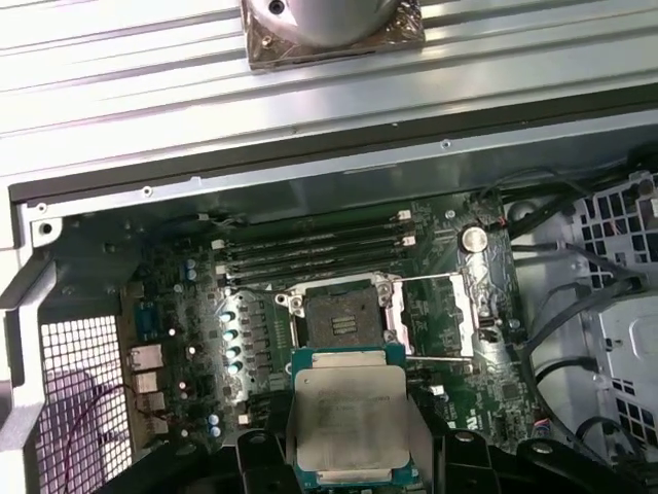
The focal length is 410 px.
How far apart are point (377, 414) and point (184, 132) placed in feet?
1.013

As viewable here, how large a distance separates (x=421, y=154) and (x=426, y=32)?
0.243m

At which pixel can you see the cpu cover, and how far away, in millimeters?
(400, 320), 318 millimeters

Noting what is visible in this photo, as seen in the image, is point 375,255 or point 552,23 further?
point 552,23

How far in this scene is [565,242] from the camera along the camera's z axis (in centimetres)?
33.9

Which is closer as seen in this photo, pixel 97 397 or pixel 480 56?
pixel 97 397

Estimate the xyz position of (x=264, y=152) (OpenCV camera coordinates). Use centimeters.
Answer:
(-2.8, -4.5, 18.6)

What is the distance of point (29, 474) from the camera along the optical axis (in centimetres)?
18.4

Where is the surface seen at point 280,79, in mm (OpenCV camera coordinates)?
(-42, -155, 368)

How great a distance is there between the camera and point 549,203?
33.8 cm

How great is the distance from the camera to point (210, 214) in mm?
295

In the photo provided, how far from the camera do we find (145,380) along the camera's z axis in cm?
29.8

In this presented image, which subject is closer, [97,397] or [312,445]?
[312,445]

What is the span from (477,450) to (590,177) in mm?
305

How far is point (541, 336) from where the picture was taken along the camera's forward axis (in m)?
0.286

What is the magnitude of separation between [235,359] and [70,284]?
0.141m

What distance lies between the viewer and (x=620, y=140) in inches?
9.86

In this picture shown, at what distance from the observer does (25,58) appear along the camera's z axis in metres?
0.372
